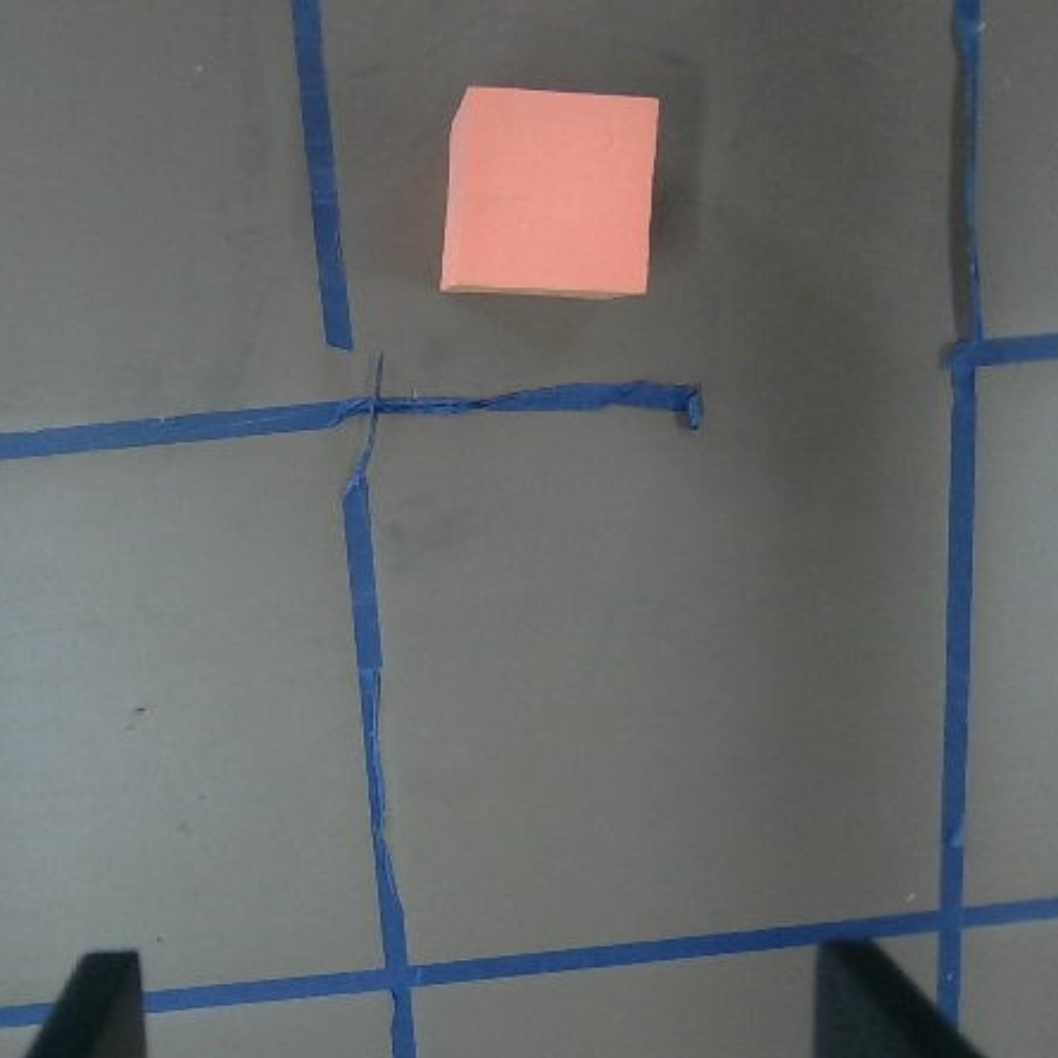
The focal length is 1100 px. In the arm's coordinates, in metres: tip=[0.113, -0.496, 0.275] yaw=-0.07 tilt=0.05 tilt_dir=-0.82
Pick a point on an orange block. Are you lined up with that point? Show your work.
Orange block: at (552, 167)
Spot straight below the gripper: (398, 622)
Gap right in the picture: about 0.048 m
Gap up in the picture: about 0.156 m
Picture right, in the arm's axes = (cos(yaw), sin(yaw)) = (cos(-0.07), sin(-0.07)) = (0.998, -0.070)
Picture up, in the arm's axes = (-sin(yaw), cos(yaw)) = (0.070, 0.998)
Move = gap right * picture right + gap up * picture up = 0.048 * (0.998, -0.070) + 0.156 * (0.070, 0.998) = (0.059, 0.152) m
New position = tip + move = (0.113, -0.496) + (0.059, 0.152) = (0.172, -0.344) m
Length of the move = sqrt(0.059^2 + 0.152^2) = 0.163 m
Lined up (within 0.02 m)? 0.163 >= 0.02, so no
